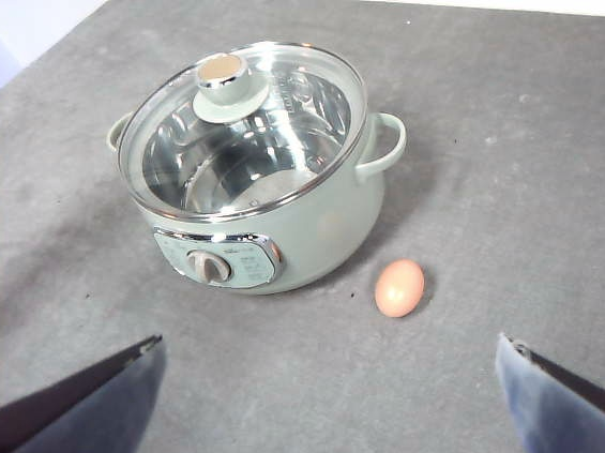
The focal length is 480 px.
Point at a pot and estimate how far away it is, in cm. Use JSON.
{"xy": [314, 229], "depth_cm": 41.8}
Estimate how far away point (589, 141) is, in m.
0.53
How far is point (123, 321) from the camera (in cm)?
50.9
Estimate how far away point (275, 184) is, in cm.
55.1
